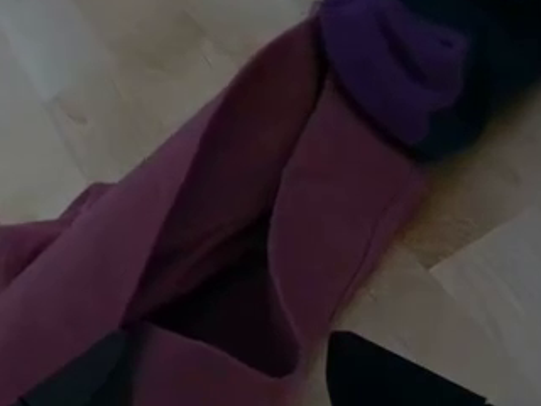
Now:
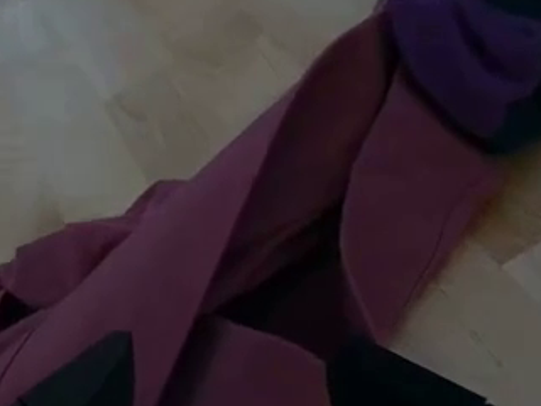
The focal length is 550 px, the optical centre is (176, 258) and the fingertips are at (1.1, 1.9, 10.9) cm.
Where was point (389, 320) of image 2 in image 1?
[318, 327]
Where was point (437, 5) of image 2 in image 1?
[363, 14]
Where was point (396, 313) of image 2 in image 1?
[326, 319]
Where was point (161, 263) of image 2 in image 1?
[84, 269]
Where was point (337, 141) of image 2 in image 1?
[266, 146]
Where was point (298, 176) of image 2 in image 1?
[226, 181]
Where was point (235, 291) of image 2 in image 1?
[163, 298]
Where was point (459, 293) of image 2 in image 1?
[387, 298]
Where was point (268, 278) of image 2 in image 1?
[199, 283]
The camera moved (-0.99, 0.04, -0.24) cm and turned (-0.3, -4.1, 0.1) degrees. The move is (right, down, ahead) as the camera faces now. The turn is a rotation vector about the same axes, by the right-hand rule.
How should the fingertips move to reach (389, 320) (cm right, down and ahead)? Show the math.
Match in image 1: (318, 327)
Lens distortion: small
With the camera's turn undone = (318, 327) rotated by (0.3, 4.1, -0.1) degrees = (361, 325)
Parallax in x = 361 - 389 = -28 px
Pixels from centre = 361 - 176 = 185 px
Depth = (focal length * move right - pixels from centre * move ahead) / parallax = (550 * (-0.99) - 185 * (-0.24)) / (-28) = (-544.5 - (-44.4)) / (-28) = -500.1 / (-28) = 17.9 cm
Right of the camera = (x - centre x) * depth / focal length = (389 - 176) * 17.9 / 550 = 6.9 cm
Down from the camera = (y - centre y) * depth / focal length = (320 - 258) * 17.9 / 550 = 2.0 cm
Offset = (right, down, depth) - fingertips = (6.9, 2.0, 17.9) - (1.1, 1.9, 10.9) = (5.8, 0.1, 7.0) cm
Is that point where the fingertips would close? no
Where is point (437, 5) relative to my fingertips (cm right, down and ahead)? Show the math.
Match in image 1: (363, 14)
Lens distortion: small
With the camera's turn undone = (363, 14) rotated by (0.3, 4.1, -0.1) degrees = (408, 3)
Parallax in x = 408 - 437 = -29 px
Pixels from centre = 408 - 176 = 232 px
Depth = (focal length * move right - pixels from centre * move ahead) / parallax = (550 * (-0.99) - 232 * (-0.24)) / (-29) = (-544.5 - (-55.68)) / (-29) = -488.82 / (-29) = 16.9 cm
Right of the camera = (x - centre x) * depth / focal length = (437 - 176) * 16.9 / 550 = 8.0 cm
Down from the camera = (y - centre y) * depth / focal length = (5 - 258) * 16.9 / 550 = -7.8 cm
Offset = (right, down, depth) - fingertips = (8.0, -7.8, 16.9) - (1.1, 1.9, 10.9) = (6.9, -9.7, 6.0) cm
Is that point where the fingertips would close? no
